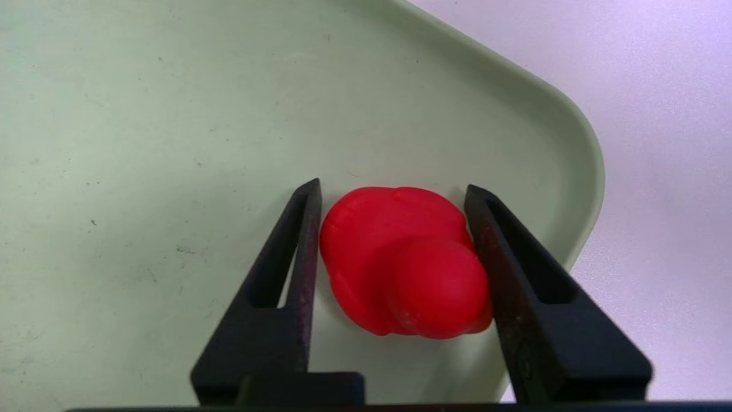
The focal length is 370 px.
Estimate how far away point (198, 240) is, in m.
0.13
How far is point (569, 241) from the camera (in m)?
0.13
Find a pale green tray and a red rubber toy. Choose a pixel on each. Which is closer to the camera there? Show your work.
Pale green tray: pixel (514, 114), depth ≈ 13.2 cm
Red rubber toy: pixel (401, 264), depth ≈ 10.4 cm
Depths: 10.4 < 13.2
Closer to the camera: red rubber toy
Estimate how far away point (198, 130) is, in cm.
13.0
